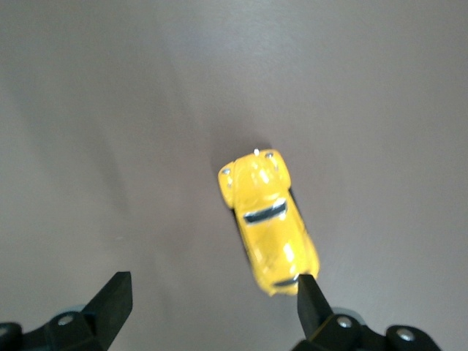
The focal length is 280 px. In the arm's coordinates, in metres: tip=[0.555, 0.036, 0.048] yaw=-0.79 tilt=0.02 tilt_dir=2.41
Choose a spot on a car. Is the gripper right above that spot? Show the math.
Car: at (268, 223)
Where the gripper would land: (222, 246)
Error right in the image ~ 0.032 m
Error up in the image ~ 0.026 m
Image right, in the arm's axes = (cos(yaw), sin(yaw)) = (cos(-0.79), sin(-0.79)) = (0.704, -0.710)
Image up, in the arm's axes = (-sin(yaw), cos(yaw)) = (0.710, 0.704)
Move = error right * image right + error up * image up = 0.032 * (0.704, -0.710) + 0.026 * (0.710, 0.704) = (0.041, -0.004) m
Goal = tip + move = (0.555, 0.036) + (0.041, -0.004) = (0.596, 0.032) m
Length of the move = sqrt(0.041**2 + (-0.004)**2) = 0.041 m
Lined up (within 0.02 m)? 0.041 >= 0.02, so no
